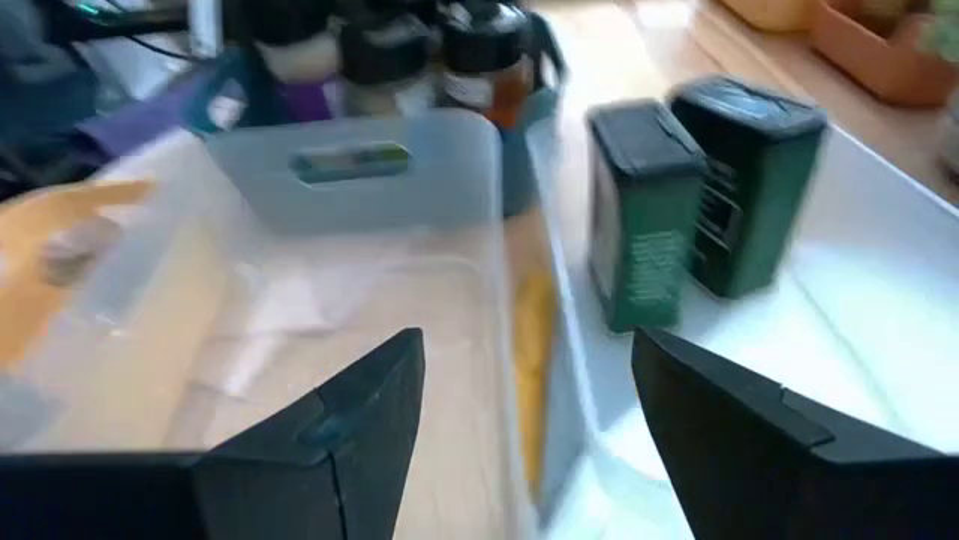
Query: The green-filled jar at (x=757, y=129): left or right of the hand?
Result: Easy: right.
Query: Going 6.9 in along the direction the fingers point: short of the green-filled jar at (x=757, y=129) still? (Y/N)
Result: N
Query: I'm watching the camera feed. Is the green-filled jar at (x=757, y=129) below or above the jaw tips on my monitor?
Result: The green-filled jar at (x=757, y=129) appears above the jaw tips in the image.
